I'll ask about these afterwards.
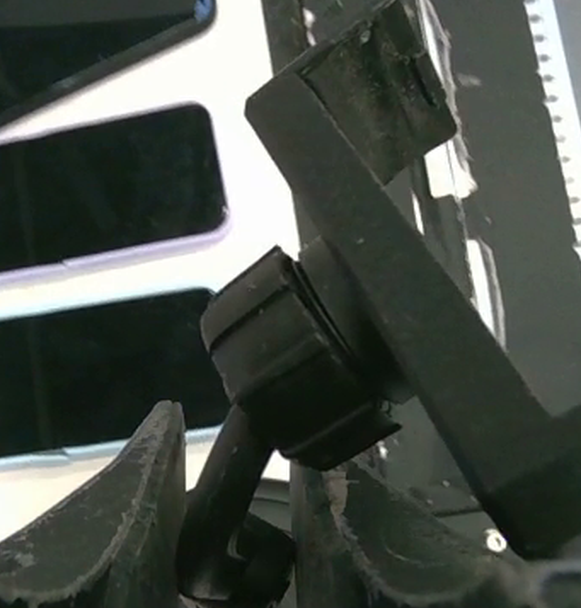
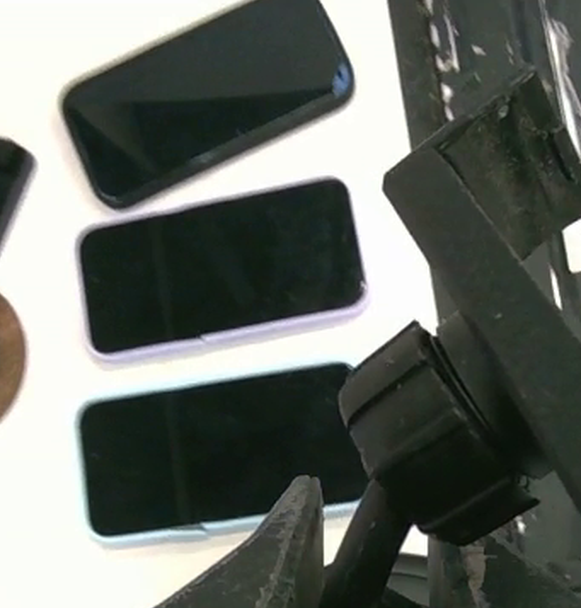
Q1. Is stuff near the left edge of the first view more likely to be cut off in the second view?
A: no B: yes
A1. A

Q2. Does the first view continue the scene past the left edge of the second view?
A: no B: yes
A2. A

